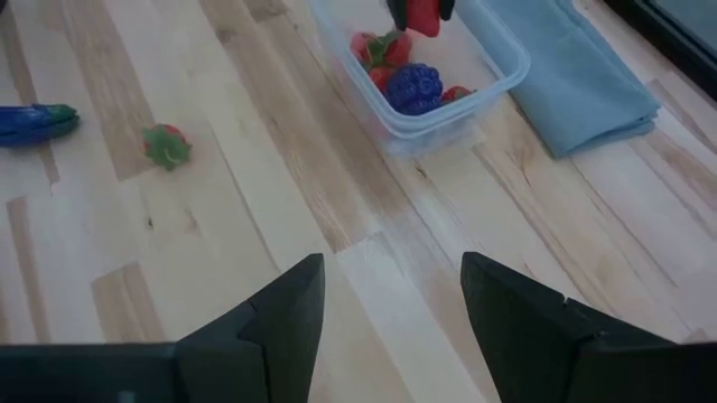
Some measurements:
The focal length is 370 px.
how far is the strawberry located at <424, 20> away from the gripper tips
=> approx. 22.2 cm
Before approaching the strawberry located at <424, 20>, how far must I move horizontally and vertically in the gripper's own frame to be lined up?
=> right 3.5 cm and up 8.8 cm
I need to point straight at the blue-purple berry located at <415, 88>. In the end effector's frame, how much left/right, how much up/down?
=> right 3.3 cm and up 3.9 cm
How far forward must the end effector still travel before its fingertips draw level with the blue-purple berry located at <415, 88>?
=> approx. 21.7 cm
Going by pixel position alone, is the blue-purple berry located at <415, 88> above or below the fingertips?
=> above
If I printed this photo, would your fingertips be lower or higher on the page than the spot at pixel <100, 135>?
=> lower
